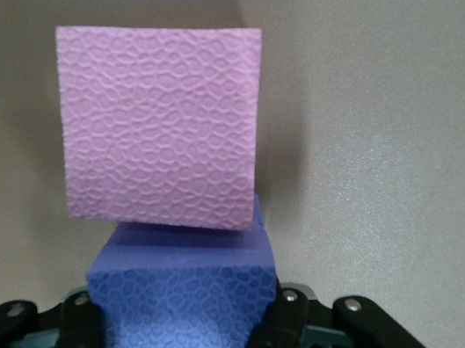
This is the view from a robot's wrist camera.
> How wide does the pink block at x=158, y=101 measure?
5.9 centimetres
> i need the depth for the pink block at x=158, y=101
10.0 centimetres
